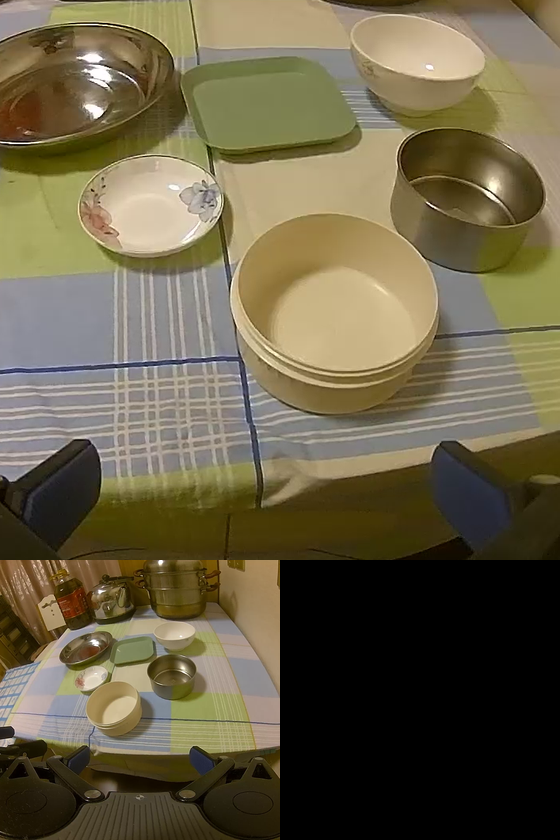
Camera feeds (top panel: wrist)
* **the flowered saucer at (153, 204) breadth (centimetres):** 10.7
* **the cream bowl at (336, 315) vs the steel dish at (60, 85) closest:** cream bowl
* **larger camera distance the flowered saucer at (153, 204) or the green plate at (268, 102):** green plate
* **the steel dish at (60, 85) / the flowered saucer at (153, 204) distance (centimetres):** 20.3
